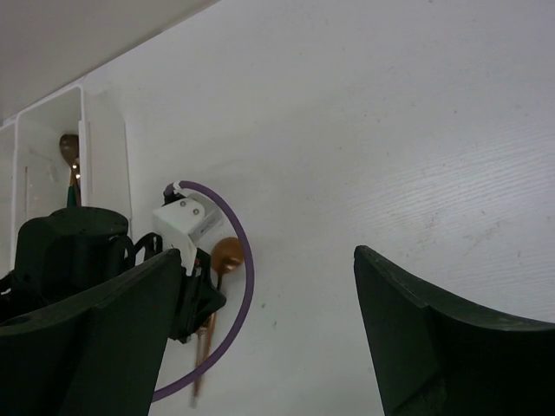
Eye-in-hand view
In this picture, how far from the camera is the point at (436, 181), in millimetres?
about 383 mm
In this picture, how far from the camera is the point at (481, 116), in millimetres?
about 378 mm
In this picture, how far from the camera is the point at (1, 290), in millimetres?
about 263 mm
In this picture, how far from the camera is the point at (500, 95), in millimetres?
about 375 mm
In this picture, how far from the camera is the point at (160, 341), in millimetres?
about 122 mm
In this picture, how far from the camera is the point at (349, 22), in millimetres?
about 462 mm
